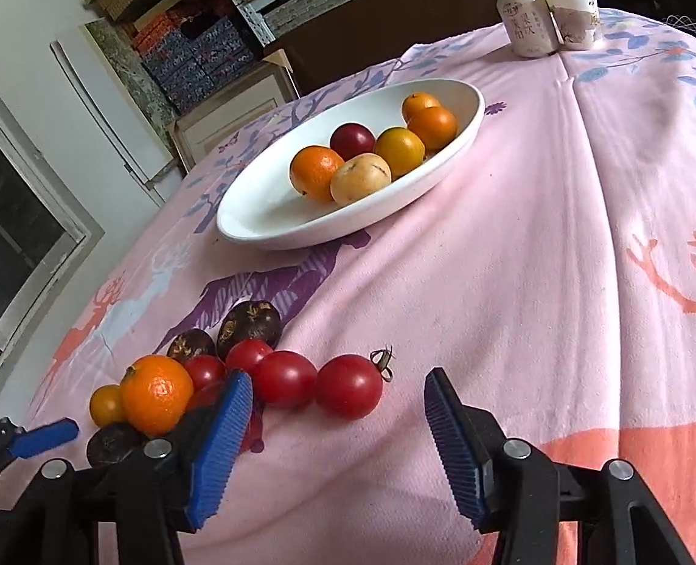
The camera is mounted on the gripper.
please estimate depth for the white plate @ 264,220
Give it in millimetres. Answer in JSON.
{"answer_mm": 329}
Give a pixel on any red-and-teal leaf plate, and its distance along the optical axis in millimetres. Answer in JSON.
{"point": null, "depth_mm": null}
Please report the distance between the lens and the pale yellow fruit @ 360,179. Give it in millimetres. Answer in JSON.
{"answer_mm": 243}
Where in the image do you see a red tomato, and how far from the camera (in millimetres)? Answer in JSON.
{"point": [350, 387], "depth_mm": 152}
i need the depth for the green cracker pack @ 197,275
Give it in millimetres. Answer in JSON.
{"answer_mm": null}
